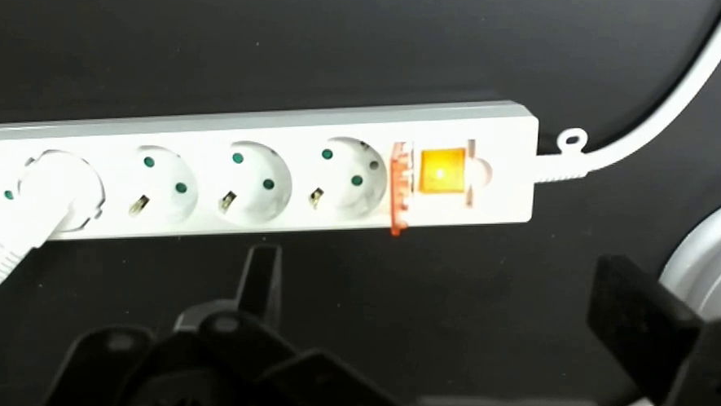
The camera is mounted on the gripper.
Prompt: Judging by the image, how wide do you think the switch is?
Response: 2 centimetres

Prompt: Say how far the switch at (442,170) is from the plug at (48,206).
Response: 18 centimetres

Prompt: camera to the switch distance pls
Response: 26 centimetres

